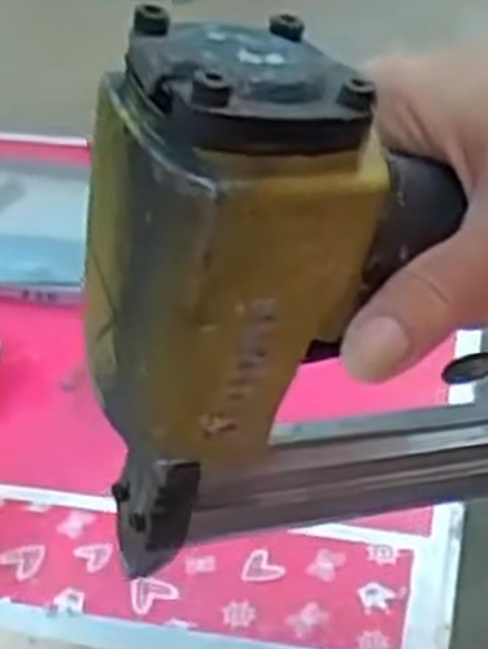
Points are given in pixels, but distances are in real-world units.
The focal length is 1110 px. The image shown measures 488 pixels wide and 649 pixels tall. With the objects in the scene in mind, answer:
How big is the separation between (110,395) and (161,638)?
20.4 cm

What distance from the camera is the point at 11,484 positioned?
562 mm

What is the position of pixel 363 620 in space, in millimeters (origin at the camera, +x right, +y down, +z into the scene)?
(53, 130, 479)

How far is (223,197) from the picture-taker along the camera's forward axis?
0.807ft

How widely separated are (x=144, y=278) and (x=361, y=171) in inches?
2.21

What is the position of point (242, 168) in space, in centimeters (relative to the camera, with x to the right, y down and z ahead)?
(0.0, -3.4, 24.9)

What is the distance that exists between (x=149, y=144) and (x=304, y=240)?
0.042 m

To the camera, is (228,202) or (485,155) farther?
(485,155)

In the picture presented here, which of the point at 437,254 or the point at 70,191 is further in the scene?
the point at 70,191

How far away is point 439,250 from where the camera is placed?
0.968 feet

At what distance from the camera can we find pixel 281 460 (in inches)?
13.55

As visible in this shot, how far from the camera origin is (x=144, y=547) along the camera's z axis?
0.332 m

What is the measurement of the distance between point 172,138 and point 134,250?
0.093ft

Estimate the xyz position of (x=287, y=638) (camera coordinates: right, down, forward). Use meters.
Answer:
(0.019, 0.137, 0.473)

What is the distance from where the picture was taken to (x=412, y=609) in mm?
484

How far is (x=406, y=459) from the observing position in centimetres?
36.7

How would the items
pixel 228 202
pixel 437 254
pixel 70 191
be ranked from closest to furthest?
pixel 228 202 → pixel 437 254 → pixel 70 191

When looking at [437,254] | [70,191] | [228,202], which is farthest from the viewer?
[70,191]

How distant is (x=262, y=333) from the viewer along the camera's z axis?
0.897 feet

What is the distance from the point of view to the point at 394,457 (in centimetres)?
36.5

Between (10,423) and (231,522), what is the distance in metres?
0.296

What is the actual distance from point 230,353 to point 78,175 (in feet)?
1.810
